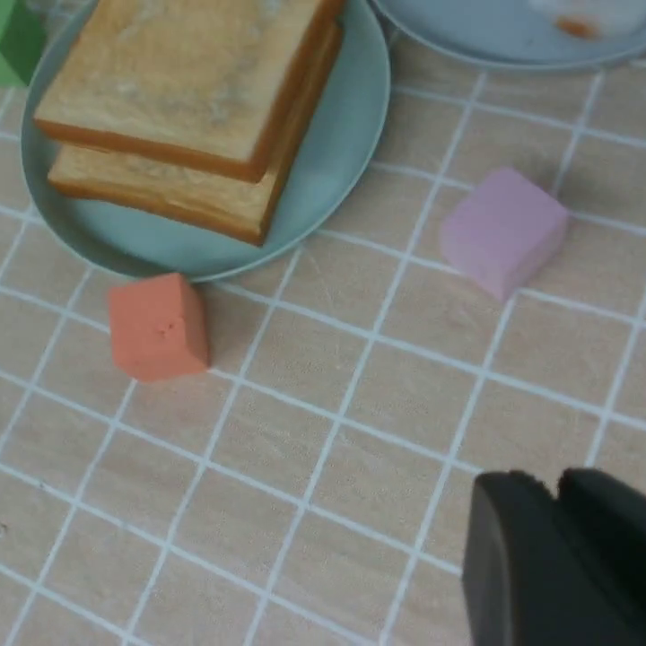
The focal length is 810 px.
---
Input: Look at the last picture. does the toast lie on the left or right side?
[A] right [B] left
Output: [B]
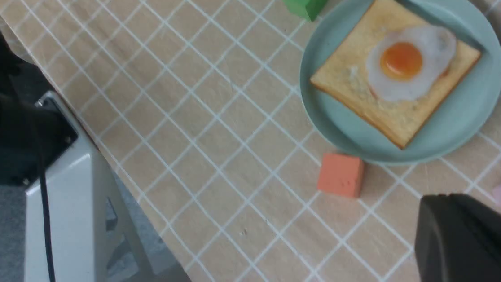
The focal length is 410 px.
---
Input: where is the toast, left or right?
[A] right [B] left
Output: [A]
